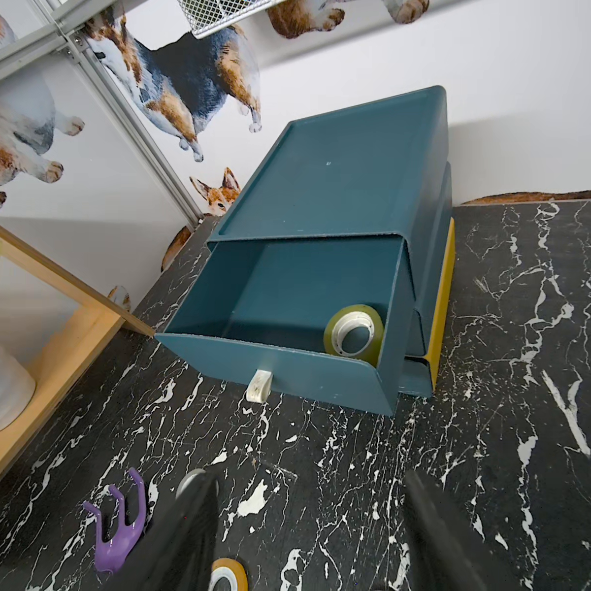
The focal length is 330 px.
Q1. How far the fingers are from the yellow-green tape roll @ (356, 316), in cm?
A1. Roughly 17.5 cm.

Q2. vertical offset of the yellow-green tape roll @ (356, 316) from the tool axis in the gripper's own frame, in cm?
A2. Down: 4.1 cm.

